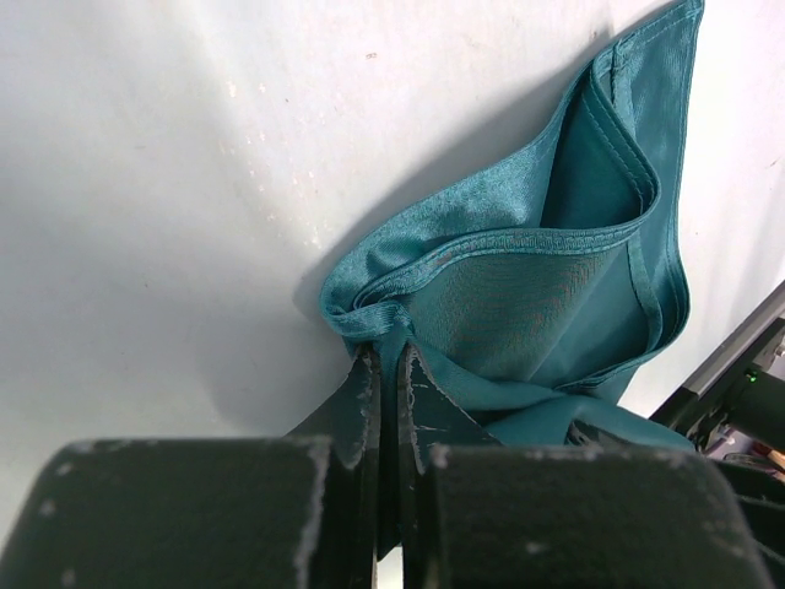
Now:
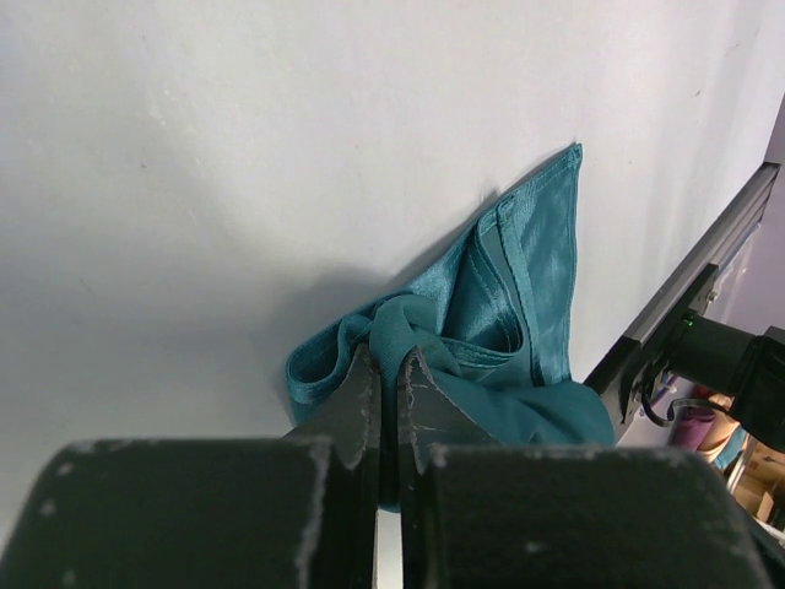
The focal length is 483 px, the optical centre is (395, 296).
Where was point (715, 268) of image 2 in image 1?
[783, 324]
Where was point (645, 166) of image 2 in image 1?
[713, 231]
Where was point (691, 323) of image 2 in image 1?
[753, 378]
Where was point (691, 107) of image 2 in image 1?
[766, 174]
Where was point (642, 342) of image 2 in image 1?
[699, 395]
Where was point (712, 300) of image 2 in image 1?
[779, 354]
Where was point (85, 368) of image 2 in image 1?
[239, 411]
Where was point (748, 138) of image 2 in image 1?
out of view
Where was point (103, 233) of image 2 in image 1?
[266, 314]
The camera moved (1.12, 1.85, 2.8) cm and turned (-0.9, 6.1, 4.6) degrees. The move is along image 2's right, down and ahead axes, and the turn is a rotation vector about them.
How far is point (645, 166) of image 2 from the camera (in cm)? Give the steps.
Match in image 1: (713, 231)
Lens distortion: small
Corrected for the turn = (713, 231) rotated by (0.9, -6.1, -4.6) degrees = (639, 206)
Parallax in y = 206 - 166 = 40 px
Pixels from centre = 206 - 296 = -90 px
Depth = (focal length * move down - pixels from centre * move ahead) / parallax = (483 * 1.85 - (-90) * 2.8) / 40 = (893.55 - (-252)) / 40 = 1145.55 / 40 = 28.6 cm
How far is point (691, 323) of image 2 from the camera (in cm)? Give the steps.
Match in image 1: (753, 378)
Lens distortion: small
Corrected for the turn = (753, 378) rotated by (0.9, -6.1, -4.6) degrees = (683, 340)
Parallax in y = 340 - 323 = 17 px
Pixels from centre = 340 - 296 = 44 px
Depth = (focal length * move down - pixels from centre * move ahead) / parallax = (483 * 1.85 - 44 * 2.8) / 17 = (893.55 - 123.2) / 17 = 770.35 / 17 = 45.3 cm
